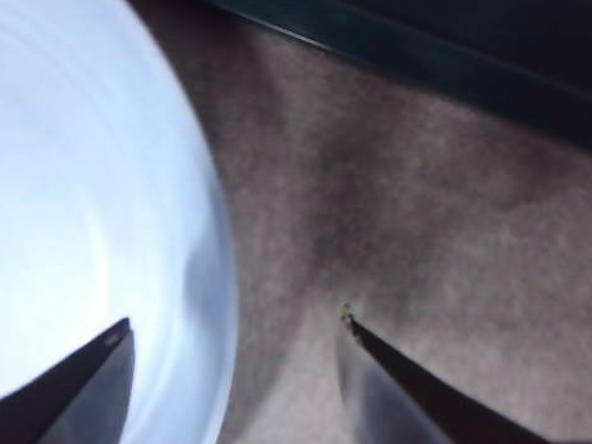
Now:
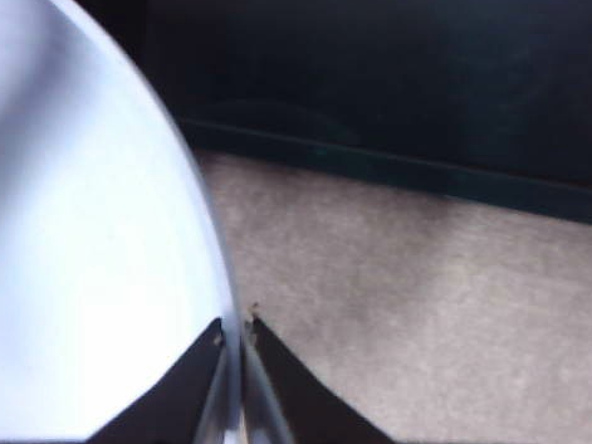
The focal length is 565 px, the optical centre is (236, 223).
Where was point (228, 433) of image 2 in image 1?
moved
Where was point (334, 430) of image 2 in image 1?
on the gripper
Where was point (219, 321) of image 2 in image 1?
on the gripper
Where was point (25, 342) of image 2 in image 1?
out of view
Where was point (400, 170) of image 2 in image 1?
out of view
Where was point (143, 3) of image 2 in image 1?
out of view
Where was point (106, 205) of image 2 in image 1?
out of view
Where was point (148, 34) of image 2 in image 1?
out of view
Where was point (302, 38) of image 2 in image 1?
out of view
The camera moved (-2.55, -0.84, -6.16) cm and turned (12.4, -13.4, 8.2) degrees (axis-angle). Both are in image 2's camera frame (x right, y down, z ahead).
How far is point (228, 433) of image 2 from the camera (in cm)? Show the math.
In image 1: it moved, so can't triangulate
Depth by eye ≈ 11.8 cm
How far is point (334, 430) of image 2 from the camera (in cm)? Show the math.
In image 1: it moves with the camera, so can't triangulate
Depth by eye ≈ 8.3 cm
